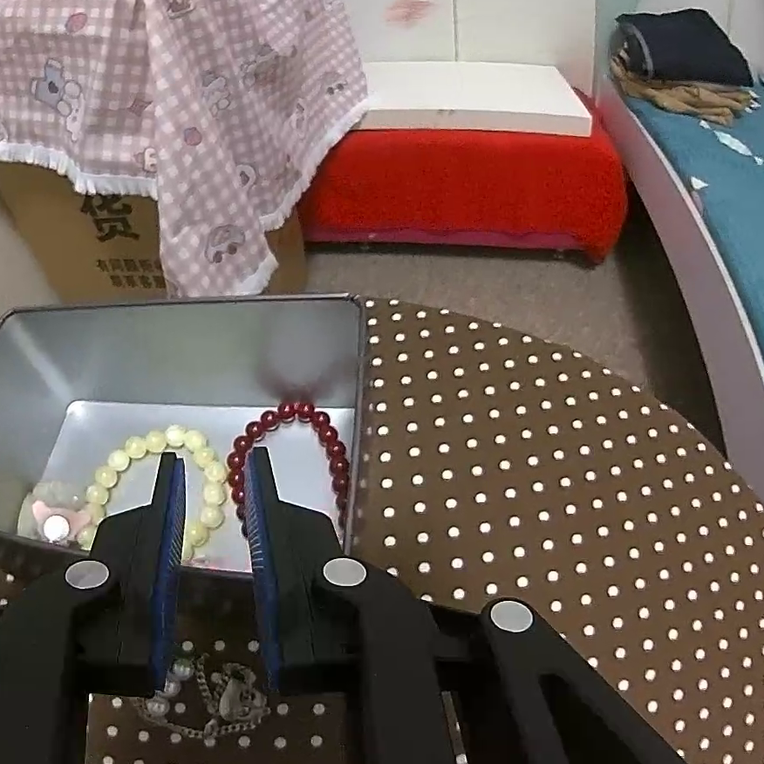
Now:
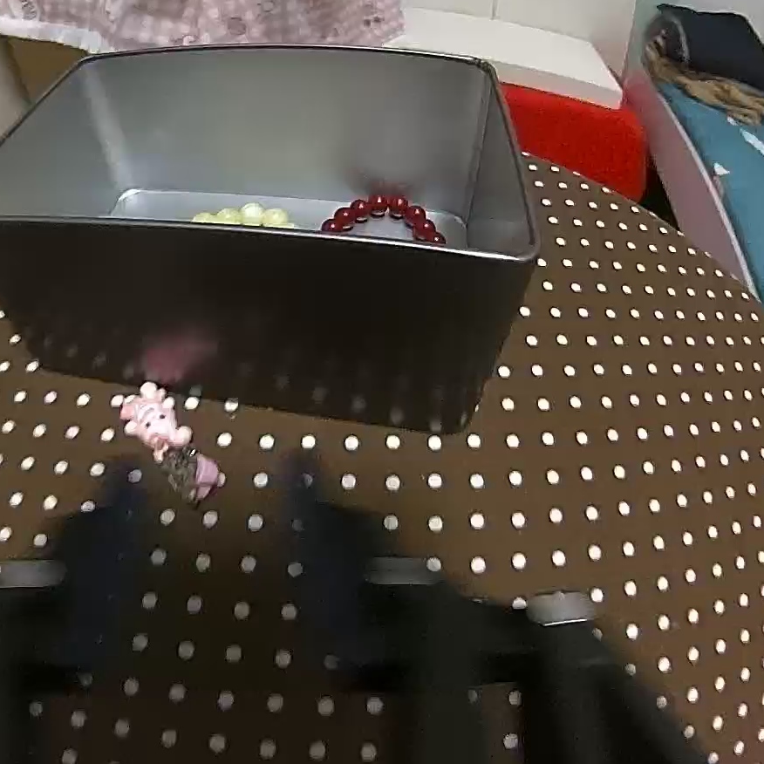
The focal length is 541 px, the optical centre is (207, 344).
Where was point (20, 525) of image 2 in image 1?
hidden
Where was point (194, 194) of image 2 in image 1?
[130, 407]
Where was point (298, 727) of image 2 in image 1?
out of view
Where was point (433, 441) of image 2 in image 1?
hidden
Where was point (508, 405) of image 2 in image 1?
hidden
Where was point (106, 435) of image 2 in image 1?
hidden
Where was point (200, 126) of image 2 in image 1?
[118, 362]
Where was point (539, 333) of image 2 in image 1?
[431, 529]
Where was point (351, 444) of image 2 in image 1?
[253, 647]
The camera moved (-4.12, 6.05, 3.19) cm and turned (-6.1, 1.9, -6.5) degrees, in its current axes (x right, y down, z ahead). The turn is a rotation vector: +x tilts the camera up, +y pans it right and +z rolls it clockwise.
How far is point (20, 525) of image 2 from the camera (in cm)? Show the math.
Same point in image 1: hidden, so can't triangulate
Estimated depth ≈ 14.7 cm
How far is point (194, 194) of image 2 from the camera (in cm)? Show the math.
Same point in image 1: (130, 407)
Lens distortion: small
Corrected for the turn = (130, 407) rotated by (6.1, -1.9, 6.5) degrees = (109, 339)
Parallax in y = 339 − 194 = 145 px
Pixels from centre = 339 − 344 = -5 px
Depth = (focal length × move down − pixels from centre × move ahead) / parallax = (541 × 6.05 − (-5) × 3.19) / 145 = (3273.05 − (-15.95)) / 145 = 3289 / 145 = 22.7 cm
